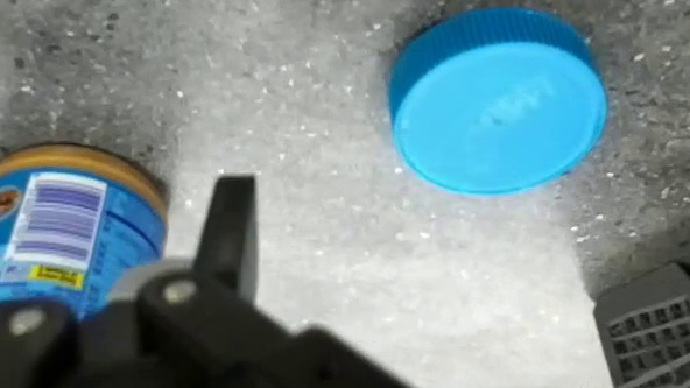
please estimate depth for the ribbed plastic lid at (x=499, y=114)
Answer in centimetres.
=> 27.8 centimetres.
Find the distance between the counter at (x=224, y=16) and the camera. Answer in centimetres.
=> 26.9 centimetres.
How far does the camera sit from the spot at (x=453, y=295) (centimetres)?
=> 39.7 centimetres.
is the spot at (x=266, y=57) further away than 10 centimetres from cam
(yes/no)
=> Yes.
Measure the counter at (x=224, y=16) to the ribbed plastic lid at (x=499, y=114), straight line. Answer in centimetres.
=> 9.4 centimetres.
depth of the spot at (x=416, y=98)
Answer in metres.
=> 0.273 metres.
